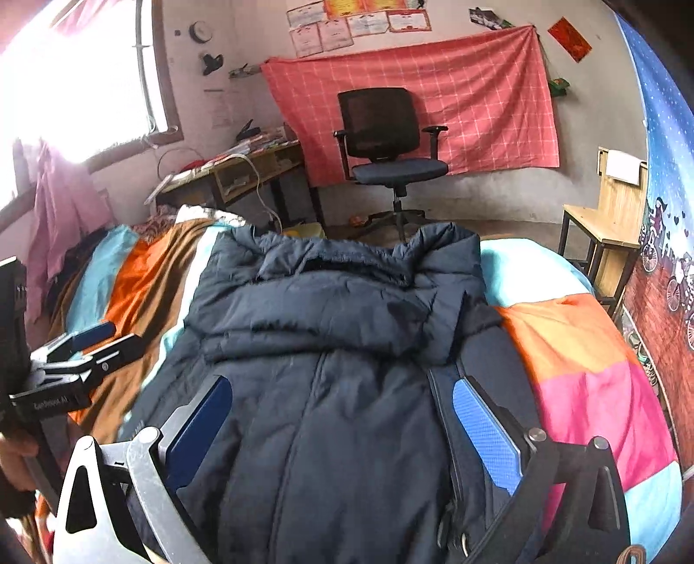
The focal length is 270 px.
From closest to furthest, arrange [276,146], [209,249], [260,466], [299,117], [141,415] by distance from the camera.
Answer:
[260,466]
[141,415]
[209,249]
[276,146]
[299,117]

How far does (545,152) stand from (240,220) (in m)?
1.945

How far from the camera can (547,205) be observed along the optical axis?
144.8cm

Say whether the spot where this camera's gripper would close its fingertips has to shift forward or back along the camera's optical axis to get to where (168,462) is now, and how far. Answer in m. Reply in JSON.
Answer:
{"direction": "back", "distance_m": 0.074}

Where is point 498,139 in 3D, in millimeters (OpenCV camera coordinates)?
(1039, -1071, 1303)

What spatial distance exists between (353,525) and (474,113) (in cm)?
194.4

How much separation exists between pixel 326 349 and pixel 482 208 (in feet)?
6.008

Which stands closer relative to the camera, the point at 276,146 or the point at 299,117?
the point at 276,146

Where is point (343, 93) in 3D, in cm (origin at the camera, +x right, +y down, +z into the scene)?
(1.7, -124.0, 124.0)

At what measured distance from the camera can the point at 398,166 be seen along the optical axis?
1.252 metres

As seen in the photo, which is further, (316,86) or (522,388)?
(316,86)

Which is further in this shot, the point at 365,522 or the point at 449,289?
the point at 449,289

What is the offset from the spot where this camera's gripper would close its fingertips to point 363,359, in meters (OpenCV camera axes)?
(0.023, 0.027, 0.159)

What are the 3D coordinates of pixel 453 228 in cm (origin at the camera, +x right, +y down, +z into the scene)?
(19.9, -12.9, 43.4)

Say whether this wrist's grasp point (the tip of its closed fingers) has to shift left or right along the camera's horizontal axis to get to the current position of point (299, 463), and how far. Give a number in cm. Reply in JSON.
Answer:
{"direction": "left", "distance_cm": 3.5}

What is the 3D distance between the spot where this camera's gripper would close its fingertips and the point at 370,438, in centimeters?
11.0

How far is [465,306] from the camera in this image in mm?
328

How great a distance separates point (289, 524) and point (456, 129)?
6.279ft

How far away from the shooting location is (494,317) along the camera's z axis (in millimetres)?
317

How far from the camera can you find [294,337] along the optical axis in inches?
12.32

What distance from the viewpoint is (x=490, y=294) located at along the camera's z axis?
1.336 feet

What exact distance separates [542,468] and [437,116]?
6.064 ft

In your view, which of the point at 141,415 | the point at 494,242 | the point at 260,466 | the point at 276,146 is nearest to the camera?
the point at 260,466

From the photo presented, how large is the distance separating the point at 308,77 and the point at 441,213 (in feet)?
4.376

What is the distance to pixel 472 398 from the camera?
0.089 metres

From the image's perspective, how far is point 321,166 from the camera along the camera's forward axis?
1.654 metres

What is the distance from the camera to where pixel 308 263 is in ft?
1.309
